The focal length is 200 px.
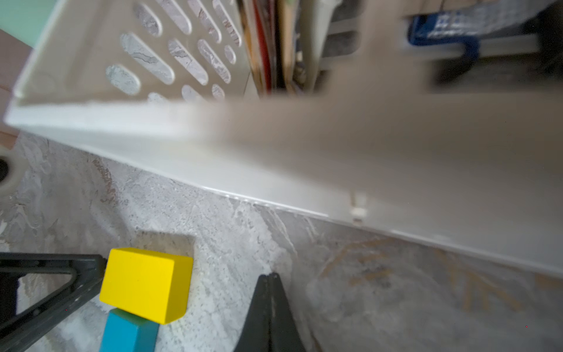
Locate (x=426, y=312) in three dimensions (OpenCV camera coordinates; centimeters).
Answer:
(6.0, 4.9, 7.5)

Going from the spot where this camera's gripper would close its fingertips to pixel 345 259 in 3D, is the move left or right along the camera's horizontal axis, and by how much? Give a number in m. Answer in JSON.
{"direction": "right", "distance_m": 0.034}

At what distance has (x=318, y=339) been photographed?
0.284ft

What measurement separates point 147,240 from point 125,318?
0.05 metres

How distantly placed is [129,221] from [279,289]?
0.463 ft

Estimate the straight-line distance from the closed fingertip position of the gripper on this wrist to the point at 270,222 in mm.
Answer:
29

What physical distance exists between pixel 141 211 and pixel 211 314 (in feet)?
0.31

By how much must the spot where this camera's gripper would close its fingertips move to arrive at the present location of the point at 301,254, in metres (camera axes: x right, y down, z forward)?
(0.015, -0.013, 0.004)

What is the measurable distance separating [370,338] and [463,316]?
0.03 metres

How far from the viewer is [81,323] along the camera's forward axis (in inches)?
5.92

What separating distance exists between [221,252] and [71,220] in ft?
0.61

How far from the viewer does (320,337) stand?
0.09 metres

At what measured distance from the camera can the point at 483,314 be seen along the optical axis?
0.07 m

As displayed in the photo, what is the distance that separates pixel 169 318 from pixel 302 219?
88 millimetres

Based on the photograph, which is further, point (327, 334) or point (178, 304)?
point (178, 304)

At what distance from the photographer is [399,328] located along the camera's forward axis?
77 millimetres

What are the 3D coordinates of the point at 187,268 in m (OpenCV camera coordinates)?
(-0.050, 0.053, 0.119)

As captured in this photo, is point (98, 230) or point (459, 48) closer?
point (459, 48)

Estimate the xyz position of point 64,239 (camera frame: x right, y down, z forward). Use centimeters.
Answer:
(-20.1, 6.0, 19.2)

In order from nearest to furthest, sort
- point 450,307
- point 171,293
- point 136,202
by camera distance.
point 450,307 < point 171,293 < point 136,202

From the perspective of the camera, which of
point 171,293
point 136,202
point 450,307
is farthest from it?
point 136,202

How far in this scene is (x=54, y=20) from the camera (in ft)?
0.18

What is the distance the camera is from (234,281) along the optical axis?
0.11m

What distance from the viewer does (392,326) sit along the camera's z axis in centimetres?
7.8

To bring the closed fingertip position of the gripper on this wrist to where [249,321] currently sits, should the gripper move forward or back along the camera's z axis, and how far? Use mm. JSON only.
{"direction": "back", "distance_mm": 29}

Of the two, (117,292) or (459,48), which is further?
(117,292)

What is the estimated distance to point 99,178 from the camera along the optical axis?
19.4 cm
